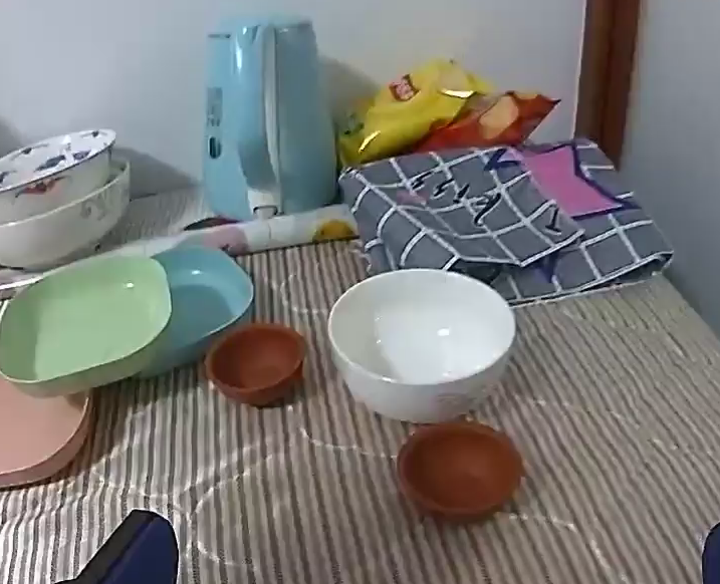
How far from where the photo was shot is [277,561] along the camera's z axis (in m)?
0.33

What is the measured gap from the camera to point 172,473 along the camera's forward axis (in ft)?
1.26

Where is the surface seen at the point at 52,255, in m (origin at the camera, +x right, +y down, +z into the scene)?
(-0.309, -0.041, 0.565)

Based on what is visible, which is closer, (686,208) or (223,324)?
(223,324)

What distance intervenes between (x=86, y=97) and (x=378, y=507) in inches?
23.29

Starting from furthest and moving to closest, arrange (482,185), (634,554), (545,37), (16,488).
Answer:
(545,37) > (482,185) > (16,488) > (634,554)

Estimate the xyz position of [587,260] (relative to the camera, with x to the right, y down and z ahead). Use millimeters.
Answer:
(204, -31, 531)

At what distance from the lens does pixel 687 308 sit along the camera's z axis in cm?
50.2

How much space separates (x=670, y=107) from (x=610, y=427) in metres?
0.46

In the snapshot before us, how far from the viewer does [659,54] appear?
65.4 centimetres

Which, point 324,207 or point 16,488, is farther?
point 324,207

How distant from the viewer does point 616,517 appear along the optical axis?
0.33 metres

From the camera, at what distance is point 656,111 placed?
2.247ft

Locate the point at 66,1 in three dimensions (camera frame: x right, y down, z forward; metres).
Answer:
(-0.348, -0.339, 0.606)

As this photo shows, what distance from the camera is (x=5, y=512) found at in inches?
14.11

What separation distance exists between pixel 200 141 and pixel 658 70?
1.860 feet

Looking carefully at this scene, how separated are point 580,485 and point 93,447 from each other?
33.3 cm

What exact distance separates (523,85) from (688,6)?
0.824 feet

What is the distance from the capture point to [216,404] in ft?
1.43

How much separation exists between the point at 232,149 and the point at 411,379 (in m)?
0.31

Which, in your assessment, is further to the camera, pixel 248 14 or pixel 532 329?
pixel 248 14

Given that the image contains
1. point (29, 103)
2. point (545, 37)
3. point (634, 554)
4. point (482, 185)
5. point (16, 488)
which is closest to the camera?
point (634, 554)

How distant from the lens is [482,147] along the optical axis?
61.3cm
